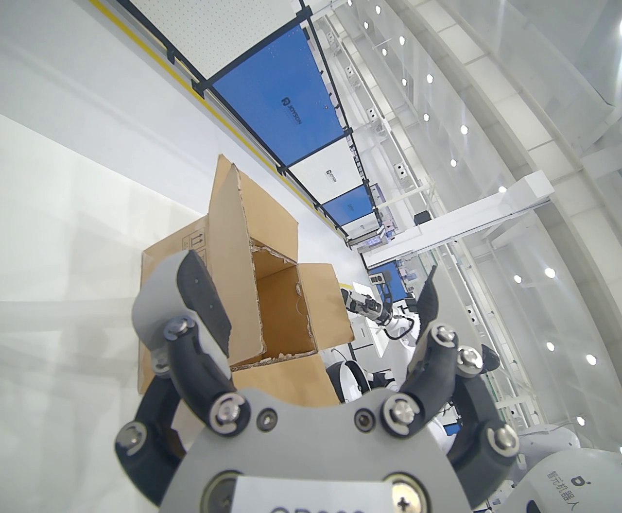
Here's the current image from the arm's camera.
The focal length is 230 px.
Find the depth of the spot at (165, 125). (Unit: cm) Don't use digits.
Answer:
one hundred forty-nine centimetres
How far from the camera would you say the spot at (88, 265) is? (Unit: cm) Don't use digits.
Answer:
thirty-three centimetres
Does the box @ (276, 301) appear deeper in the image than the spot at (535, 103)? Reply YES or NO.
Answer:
NO
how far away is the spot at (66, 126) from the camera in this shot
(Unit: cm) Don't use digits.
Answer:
eighty-eight centimetres
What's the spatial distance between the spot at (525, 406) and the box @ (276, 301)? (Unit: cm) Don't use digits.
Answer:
one thousand fifty-three centimetres
